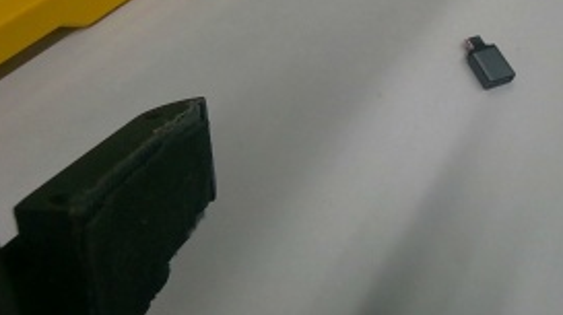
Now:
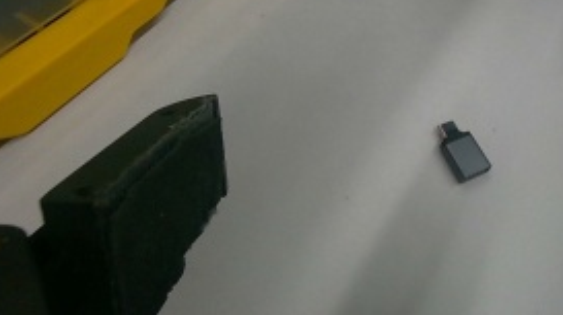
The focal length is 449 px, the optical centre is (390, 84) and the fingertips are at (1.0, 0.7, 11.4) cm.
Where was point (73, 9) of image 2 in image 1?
out of view
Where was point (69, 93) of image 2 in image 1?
out of view
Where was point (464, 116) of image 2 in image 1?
[490, 33]
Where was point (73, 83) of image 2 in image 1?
out of view
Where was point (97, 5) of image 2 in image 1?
out of view
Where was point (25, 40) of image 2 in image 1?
out of view
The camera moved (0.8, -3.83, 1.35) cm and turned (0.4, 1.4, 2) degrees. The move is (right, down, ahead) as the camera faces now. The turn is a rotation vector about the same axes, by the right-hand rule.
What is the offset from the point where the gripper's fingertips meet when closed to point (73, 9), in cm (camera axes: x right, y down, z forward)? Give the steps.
In image 1: out of view, so can't triangulate
Estimated depth ≈ 18.3 cm
Right of the camera ≈ -13.1 cm
Down from the camera ≈ -3.1 cm
Offset = (right, down, depth) − fingertips = (-13.1, -3.1, 18.3) − (1.0, 0.7, 11.4) = (-14.1, -3.8, 6.9) cm
Is that point where the fingertips would close? no
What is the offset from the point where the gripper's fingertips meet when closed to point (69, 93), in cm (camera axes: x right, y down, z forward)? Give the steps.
In image 1: out of view, so can't triangulate
Estimated depth ≈ 18.4 cm
Right of the camera = (x − centre x) × depth / focal length = (69 − 390) × 18.4 / 449 = -13.2 cm
Down from the camera = (y − centre y) × depth / focal length = (93 − 84) × 18.4 / 449 = 0.4 cm
Offset = (right, down, depth) − fingertips = (-13.2, 0.4, 18.4) − (1.0, 0.7, 11.4) = (-14.2, -0.3, 7.0) cm
Is that point where the fingertips would close? no
